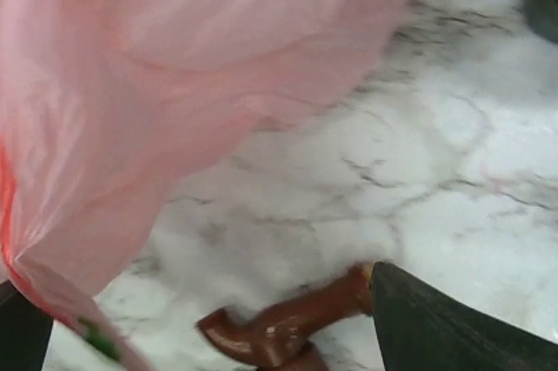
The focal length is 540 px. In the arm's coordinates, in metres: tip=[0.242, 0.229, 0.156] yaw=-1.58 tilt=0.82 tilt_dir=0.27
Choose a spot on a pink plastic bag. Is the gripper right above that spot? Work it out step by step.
Pink plastic bag: at (78, 86)
Going straight down, the gripper lands at: (295, 220)
Error right in the picture ~ -0.027 m
Error up in the picture ~ 0.052 m
Picture right, in the arm's axes = (cos(yaw), sin(yaw)) = (cos(-1.58), sin(-1.58)) = (-0.009, -1.000)
Picture up, in the arm's axes = (-sin(yaw), cos(yaw)) = (1.000, -0.009)
Move = error right * picture right + error up * picture up = -0.027 * (-0.009, -1.000) + 0.052 * (1.000, -0.009) = (0.052, 0.027) m
New position = tip + move = (0.242, 0.229) + (0.052, 0.027) = (0.294, 0.256) m
Distance to move = sqrt(0.052**2 + 0.027**2) = 0.059 m
Lined up (within 0.02 m)? 0.059 >= 0.02, so no
